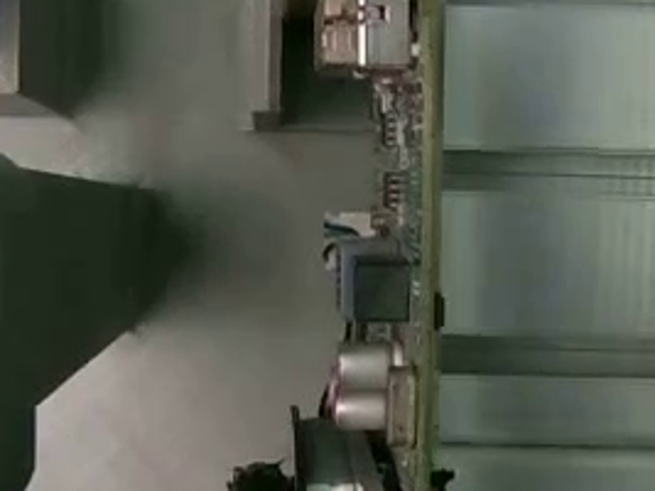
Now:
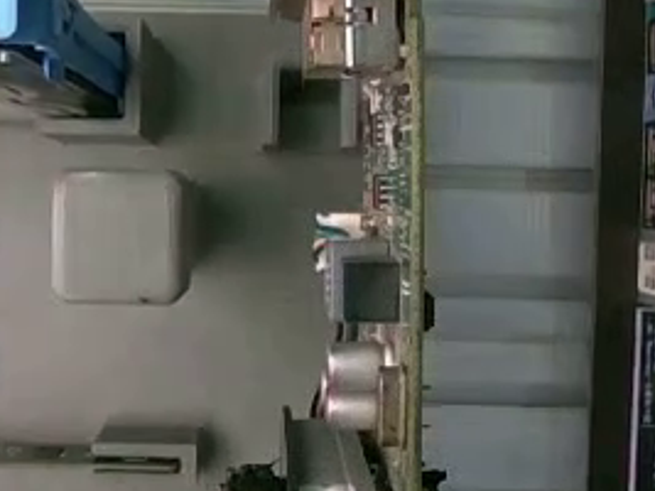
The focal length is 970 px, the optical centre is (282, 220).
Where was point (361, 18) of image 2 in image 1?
moved
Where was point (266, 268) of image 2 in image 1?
[259, 330]
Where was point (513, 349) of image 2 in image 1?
out of view
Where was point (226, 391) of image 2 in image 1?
out of view
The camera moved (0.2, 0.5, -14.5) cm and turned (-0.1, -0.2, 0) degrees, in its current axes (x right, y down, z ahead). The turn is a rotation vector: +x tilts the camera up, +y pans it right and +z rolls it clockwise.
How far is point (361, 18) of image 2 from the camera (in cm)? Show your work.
Same point in image 1: it moved, so can't triangulate
Depth by eye ≈ 12.6 cm
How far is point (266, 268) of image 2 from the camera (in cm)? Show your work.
Same point in image 1: (259, 330)
Lens distortion: small
Without the rotation = (259, 330) rotated by (0.1, 0.2, 0) degrees = (262, 328)
Disparity in y = 328 - 268 = 60 px
Pixels from centre = 328 - 220 = 108 px
Depth = (focal length · move down - pixels from centre · move ahead) / disparity = (970 · 0.5 - 108 · (-14.5)) / 60 = (485 - (-1566)) / 60 = 2051 / 60 = 34.2 cm
